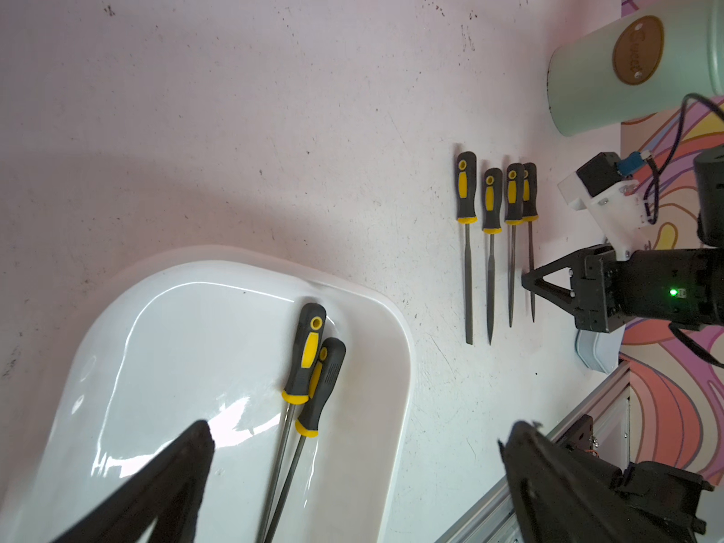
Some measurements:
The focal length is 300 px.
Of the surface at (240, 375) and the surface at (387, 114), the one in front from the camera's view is the surface at (240, 375).
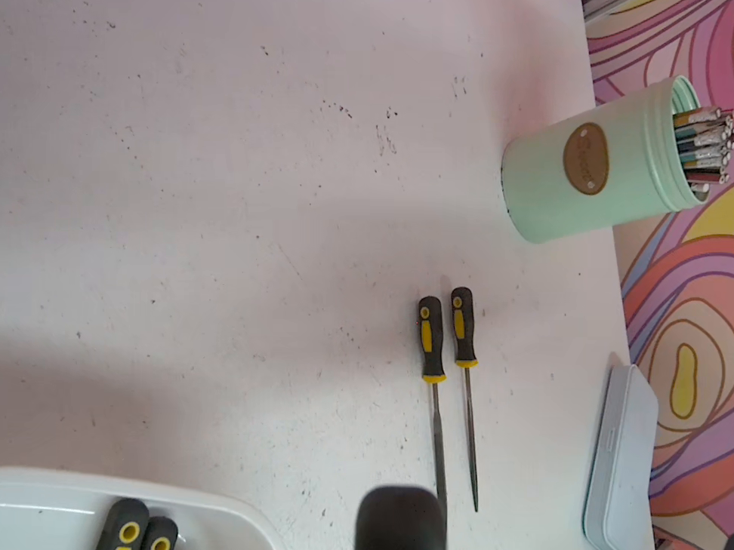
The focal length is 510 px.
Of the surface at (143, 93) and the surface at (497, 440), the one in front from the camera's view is the surface at (143, 93).
